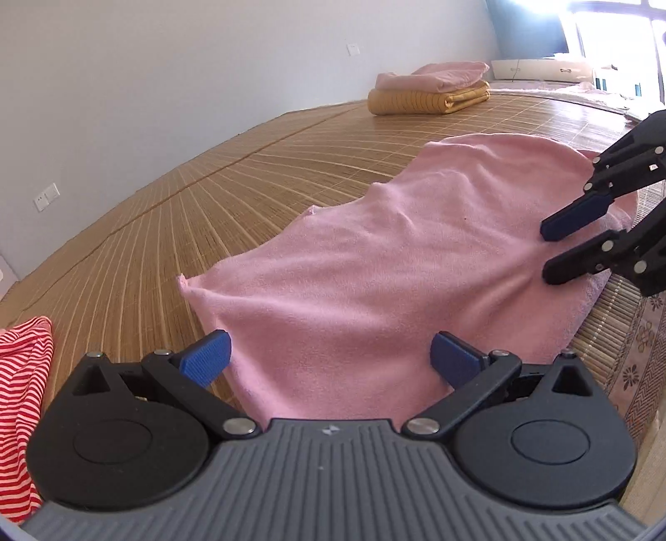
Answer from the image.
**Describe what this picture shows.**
Black grippers with blue pads hold a pink cloth over a woven mat, with folded pink and yellow cloths farther back and a red-and-white striped cloth at the left.

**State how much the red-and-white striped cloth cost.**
I can't tell its price from the photo.

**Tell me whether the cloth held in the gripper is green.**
No, it isn't green.

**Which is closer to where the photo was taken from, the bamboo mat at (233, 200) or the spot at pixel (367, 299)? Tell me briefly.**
The spot at pixel (367, 299) is closer.

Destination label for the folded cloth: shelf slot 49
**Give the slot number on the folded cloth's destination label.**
Slot 49

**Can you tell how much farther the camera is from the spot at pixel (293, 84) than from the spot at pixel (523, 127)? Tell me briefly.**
Close to 129.5 cm.

